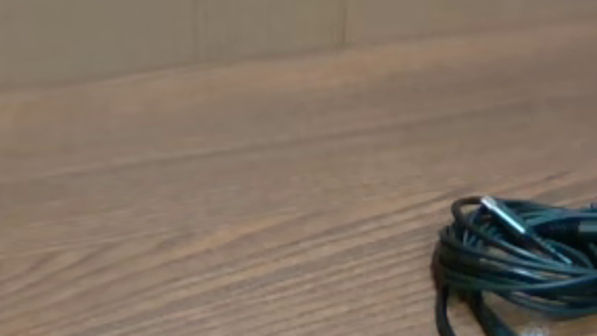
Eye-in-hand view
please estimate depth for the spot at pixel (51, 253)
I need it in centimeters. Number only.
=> 38.2
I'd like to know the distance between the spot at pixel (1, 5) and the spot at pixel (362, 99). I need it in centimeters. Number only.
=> 31.5
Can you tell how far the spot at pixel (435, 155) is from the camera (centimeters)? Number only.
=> 50.5
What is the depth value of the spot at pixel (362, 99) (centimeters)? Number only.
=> 57.9
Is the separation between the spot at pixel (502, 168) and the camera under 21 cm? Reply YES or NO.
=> NO
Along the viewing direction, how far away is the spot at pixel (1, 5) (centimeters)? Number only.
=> 54.0
